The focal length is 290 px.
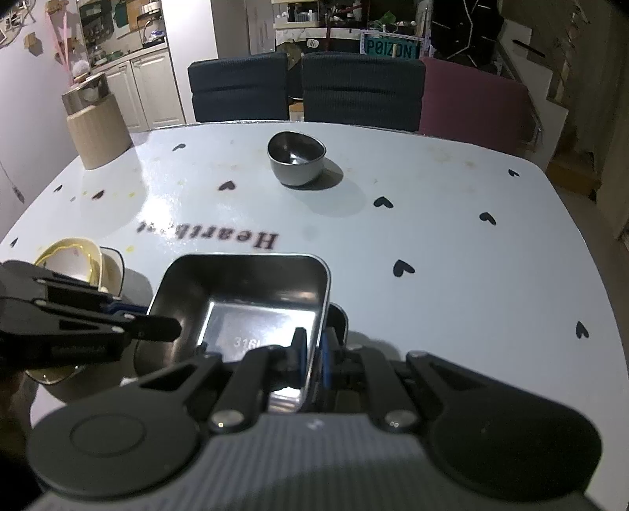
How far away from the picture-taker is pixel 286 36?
153.3 centimetres

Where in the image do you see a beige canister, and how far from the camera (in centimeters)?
(98,130), 44.6 centimeters

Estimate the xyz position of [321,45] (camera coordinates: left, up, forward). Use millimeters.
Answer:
(-25, 1480, 1542)

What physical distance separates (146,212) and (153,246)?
8.6cm

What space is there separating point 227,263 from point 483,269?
0.28 metres

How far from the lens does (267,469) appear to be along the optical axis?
0.04 meters

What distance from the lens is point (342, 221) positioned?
0.35m

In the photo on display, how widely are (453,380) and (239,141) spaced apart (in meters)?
0.55

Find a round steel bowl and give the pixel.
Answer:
(297,163)

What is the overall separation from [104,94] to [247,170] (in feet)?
1.34

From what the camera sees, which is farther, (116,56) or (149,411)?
(116,56)

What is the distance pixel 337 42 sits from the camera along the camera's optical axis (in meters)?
1.49

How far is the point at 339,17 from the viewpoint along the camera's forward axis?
138.6 centimetres

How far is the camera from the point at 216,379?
7.3 cm

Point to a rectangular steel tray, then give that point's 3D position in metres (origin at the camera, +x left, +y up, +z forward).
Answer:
[251,291], at (0.044, -0.016, 0.189)

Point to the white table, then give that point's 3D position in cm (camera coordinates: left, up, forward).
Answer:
(432, 235), at (-14.1, 3.9, 33.8)

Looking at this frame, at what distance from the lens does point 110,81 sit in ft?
5.83

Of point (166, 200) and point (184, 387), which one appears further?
point (166, 200)

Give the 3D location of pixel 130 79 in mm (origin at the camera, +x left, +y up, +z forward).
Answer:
(1660, 1655, 1779)

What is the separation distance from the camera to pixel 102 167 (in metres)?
0.50

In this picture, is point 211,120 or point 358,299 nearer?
point 358,299
